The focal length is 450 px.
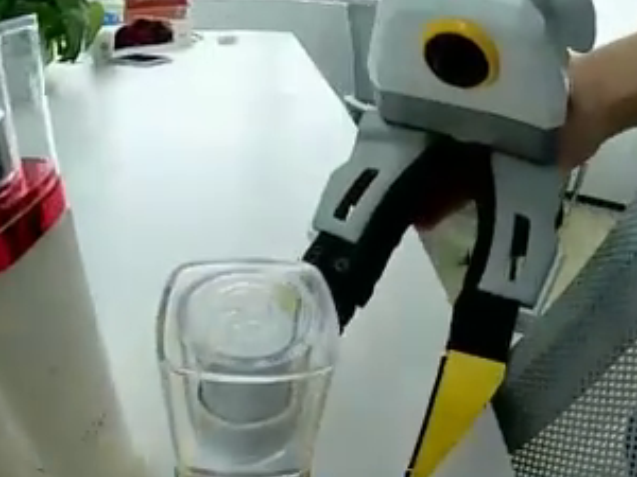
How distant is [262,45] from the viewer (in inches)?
48.53

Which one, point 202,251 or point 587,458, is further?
point 202,251

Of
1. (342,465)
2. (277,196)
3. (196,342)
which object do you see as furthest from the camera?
(277,196)

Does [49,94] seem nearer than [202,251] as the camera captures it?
No

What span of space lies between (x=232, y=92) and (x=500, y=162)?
1.953ft

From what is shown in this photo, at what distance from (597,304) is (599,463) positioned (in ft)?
0.256

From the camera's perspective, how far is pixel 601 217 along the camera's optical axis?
2618mm

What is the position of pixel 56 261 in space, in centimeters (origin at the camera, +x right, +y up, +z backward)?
(-6.0, -0.4, -9.1)

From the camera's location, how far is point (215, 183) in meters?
0.390

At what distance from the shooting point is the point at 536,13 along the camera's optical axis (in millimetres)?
119

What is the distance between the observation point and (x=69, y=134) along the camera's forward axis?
1.592ft

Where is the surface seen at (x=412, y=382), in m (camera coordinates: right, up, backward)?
(0.050, -0.072, -0.220)

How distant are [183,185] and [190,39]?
1.041 m

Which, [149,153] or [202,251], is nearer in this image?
[202,251]

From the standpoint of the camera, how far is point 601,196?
108.16 inches

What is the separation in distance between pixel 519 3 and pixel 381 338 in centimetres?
18.5

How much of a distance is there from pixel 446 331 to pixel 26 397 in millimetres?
227

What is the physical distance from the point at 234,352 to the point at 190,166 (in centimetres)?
36.7

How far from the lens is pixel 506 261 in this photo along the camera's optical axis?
14.9 centimetres

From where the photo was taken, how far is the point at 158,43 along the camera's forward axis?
3.983 feet

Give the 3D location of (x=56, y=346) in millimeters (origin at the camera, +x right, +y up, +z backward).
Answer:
(-63, -25, -93)

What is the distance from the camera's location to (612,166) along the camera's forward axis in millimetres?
2632

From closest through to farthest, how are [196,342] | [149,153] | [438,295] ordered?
[196,342] < [438,295] < [149,153]
